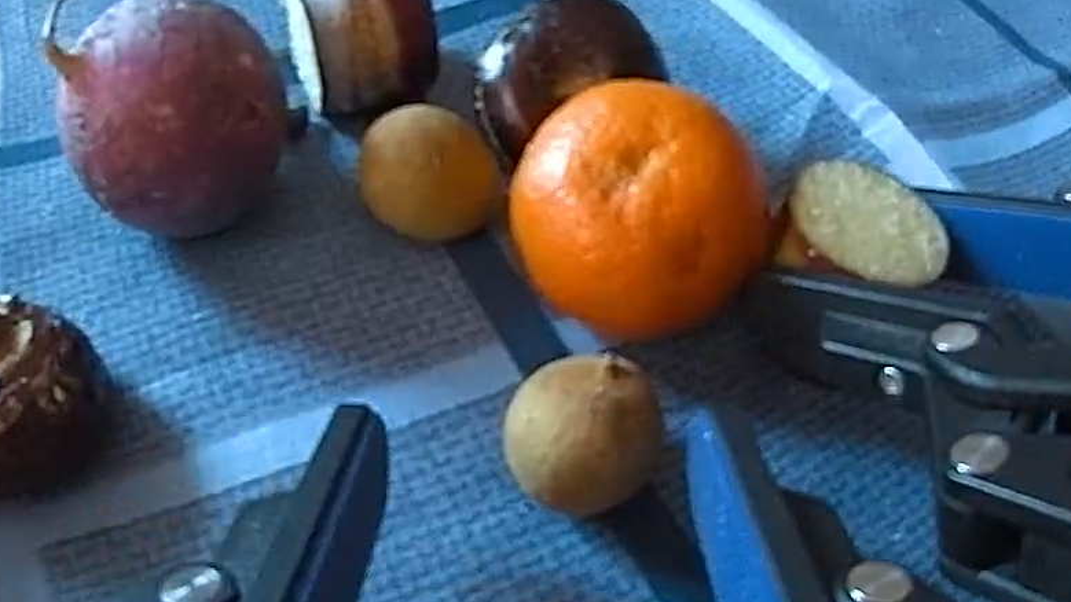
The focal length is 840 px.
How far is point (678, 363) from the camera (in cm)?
15.7
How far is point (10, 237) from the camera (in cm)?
16.4
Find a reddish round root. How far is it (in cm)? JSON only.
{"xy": [171, 116], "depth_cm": 14.1}
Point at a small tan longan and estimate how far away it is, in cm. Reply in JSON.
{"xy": [580, 433], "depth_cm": 12.3}
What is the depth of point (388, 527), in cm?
13.0
